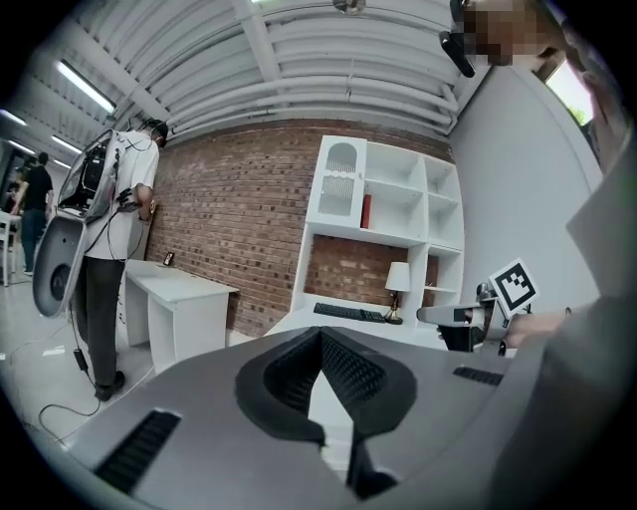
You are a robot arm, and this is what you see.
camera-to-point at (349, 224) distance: 0.794 m
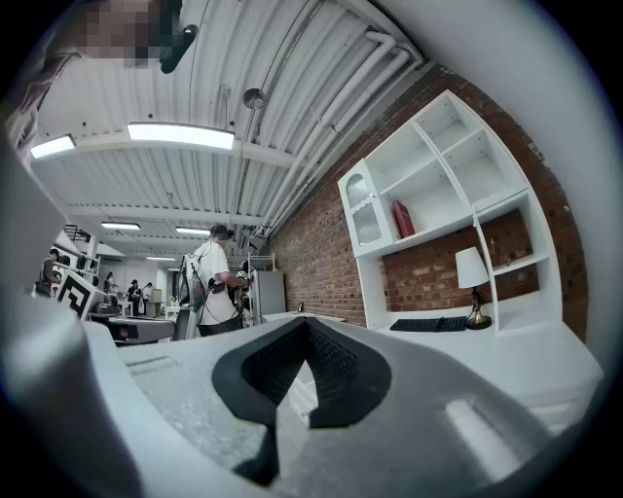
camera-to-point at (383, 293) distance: 1.011 m
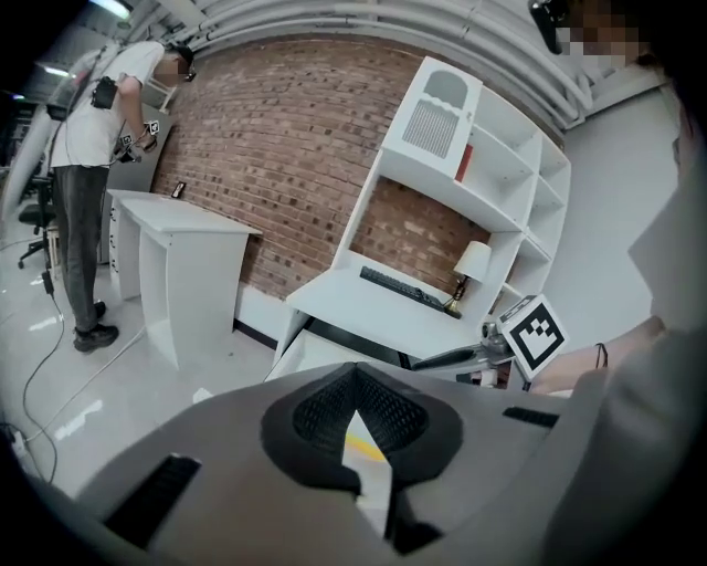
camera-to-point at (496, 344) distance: 0.152 m
